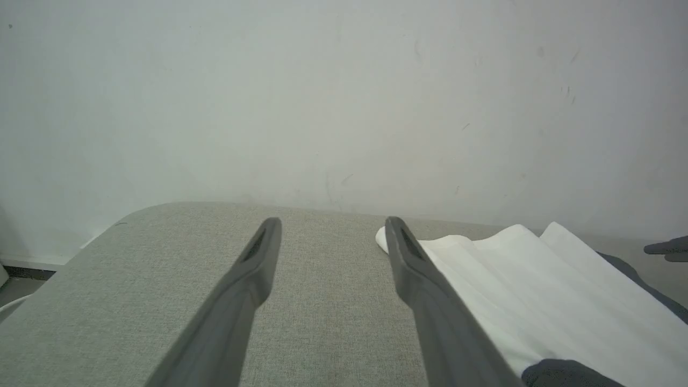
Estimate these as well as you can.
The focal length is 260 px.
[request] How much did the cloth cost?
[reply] I can't tell its price from the photo.
[request] In this image, is the surface at (230,49) over 30 centimeters away from the camera?
[reply] Yes.
[request] please estimate depth for the surface at (408,175)
Measure in cm. Use a full sentence.
[reply] The surface at (408,175) lies at roughly 52.4 centimeters from the camera.
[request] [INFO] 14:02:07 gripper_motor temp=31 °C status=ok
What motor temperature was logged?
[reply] 31 °C
[request] Check whether the white wall @ (344,97) lies at a greater depth than the point @ (538,285).
[reply] Yes.
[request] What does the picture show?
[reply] Two gripper fingers reach over a grey fabric-like surface with a white cloth on the right, in front of a plain pale wall.
[request] I'm trying to figure out if the surface at (181,270) or the surface at (85,16) is closer to the camera. Which? Use a full sentence.
[reply] Between the surface at (85,16) and the surface at (181,270), the nearer to the camera turns out to be the surface at (181,270).
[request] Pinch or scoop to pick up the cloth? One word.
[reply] Pinch
